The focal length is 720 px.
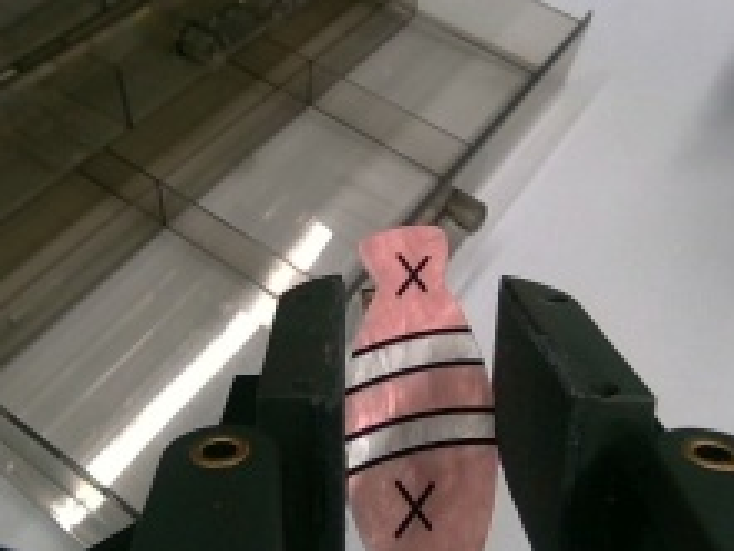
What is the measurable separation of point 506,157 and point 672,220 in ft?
0.19

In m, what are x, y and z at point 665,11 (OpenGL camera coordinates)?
(0.129, 0.114, -0.314)

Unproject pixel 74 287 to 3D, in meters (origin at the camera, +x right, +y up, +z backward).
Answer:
(-0.080, -0.003, -0.197)

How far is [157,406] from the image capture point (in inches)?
7.02

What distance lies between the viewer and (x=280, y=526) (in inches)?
2.34

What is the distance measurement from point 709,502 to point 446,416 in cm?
3.7

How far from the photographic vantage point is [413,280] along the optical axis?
9.9cm

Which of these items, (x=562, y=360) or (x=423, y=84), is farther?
(x=423, y=84)

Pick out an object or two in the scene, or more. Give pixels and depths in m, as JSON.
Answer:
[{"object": "pink fish-shaped tag", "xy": [416, 426], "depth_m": 0.092}]

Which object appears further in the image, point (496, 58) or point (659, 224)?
point (496, 58)

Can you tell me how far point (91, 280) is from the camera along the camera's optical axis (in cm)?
19.8

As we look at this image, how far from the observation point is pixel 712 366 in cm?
20.4

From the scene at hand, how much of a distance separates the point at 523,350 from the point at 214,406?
0.11 m

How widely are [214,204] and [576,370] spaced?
0.16 metres

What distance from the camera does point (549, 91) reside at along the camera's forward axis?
0.26 metres

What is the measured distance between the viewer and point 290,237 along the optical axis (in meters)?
0.22

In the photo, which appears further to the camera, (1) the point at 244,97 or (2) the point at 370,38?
(2) the point at 370,38

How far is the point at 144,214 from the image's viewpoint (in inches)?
8.32
